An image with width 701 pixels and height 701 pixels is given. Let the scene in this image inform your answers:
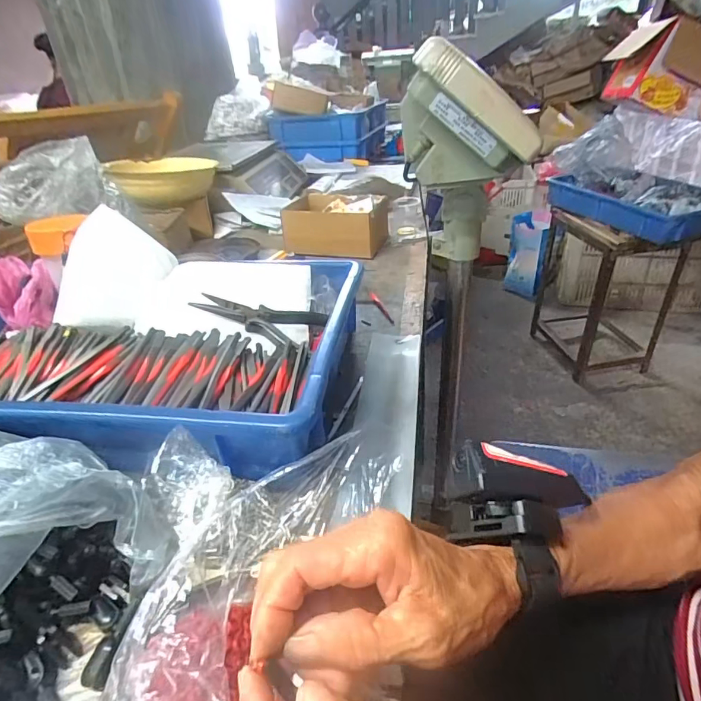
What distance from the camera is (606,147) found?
1.366m

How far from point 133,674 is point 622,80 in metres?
1.982

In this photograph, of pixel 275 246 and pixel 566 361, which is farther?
pixel 566 361

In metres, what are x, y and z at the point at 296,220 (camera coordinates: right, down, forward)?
(-0.081, -0.195, 0.697)

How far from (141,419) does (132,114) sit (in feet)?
3.105

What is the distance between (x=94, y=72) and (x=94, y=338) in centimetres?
111.1

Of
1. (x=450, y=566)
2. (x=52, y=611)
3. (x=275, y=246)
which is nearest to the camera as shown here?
(x=450, y=566)

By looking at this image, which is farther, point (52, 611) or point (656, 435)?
point (656, 435)

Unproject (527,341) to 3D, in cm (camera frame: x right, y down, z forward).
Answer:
(63.0, -3.1, 165.0)

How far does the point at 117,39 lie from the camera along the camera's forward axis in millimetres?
1114

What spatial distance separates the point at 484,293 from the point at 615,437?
0.877 meters

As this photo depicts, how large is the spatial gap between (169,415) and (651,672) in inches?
13.82

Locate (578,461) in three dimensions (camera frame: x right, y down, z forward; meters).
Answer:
(0.500, 0.244, 1.017)

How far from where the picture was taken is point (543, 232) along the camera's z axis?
5.780 feet

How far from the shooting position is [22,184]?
2.034 feet

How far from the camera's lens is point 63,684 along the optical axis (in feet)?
0.801

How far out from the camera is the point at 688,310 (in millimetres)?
1655

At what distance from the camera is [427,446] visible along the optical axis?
128.2 centimetres

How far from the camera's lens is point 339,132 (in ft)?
4.208

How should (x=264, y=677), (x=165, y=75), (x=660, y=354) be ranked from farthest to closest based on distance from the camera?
1. (x=660, y=354)
2. (x=165, y=75)
3. (x=264, y=677)

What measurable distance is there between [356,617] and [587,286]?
182.6 cm

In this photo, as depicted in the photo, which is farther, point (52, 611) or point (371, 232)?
point (371, 232)

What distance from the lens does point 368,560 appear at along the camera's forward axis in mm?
192
